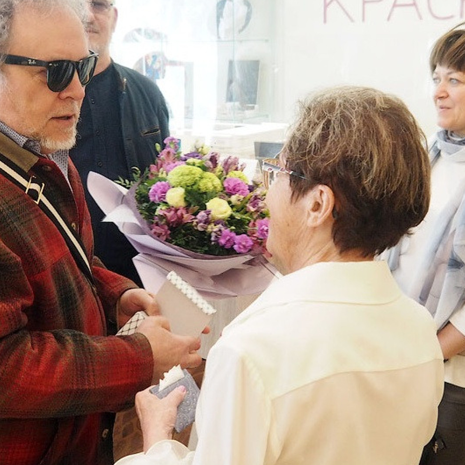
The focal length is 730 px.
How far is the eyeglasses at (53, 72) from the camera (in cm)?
118.5
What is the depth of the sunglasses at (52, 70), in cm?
118.5
